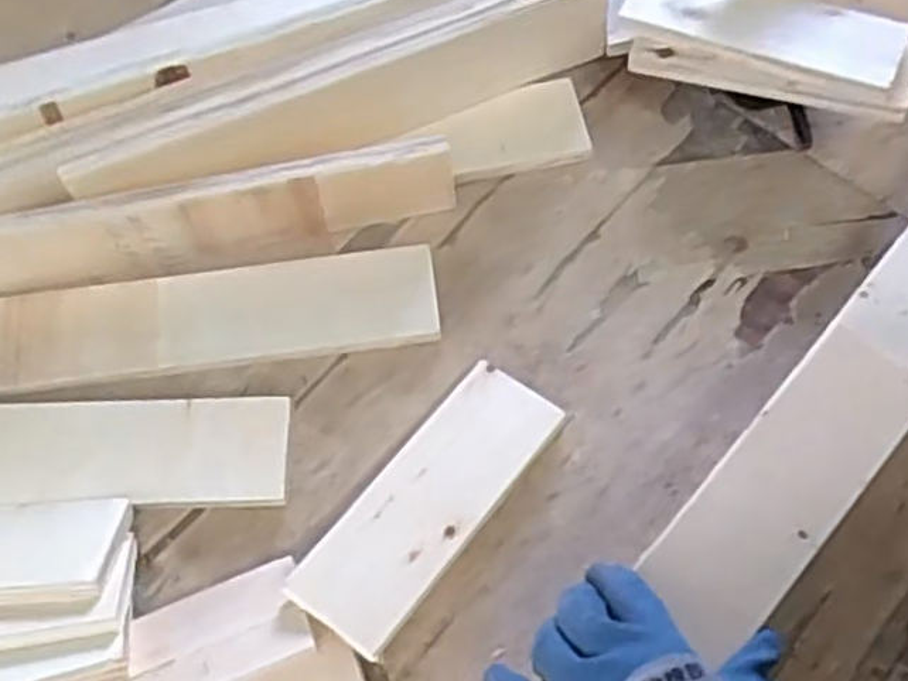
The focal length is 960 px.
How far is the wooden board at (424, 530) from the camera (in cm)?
60.4
